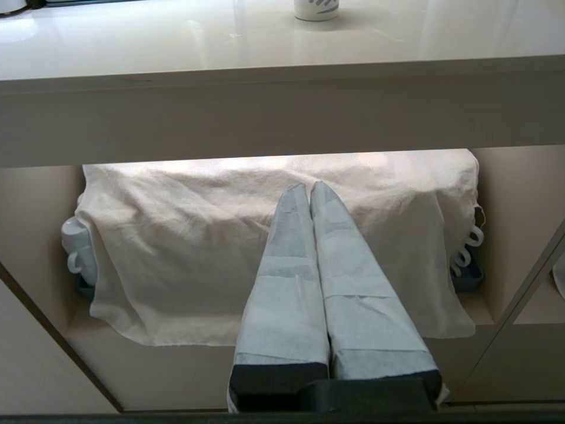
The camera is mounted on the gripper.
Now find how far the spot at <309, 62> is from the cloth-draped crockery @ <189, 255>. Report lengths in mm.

Around 446 mm.

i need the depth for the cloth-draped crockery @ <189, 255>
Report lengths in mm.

Around 702 mm.

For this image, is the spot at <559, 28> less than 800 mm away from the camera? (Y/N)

Y.

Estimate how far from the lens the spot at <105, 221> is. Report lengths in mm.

Around 678 mm.

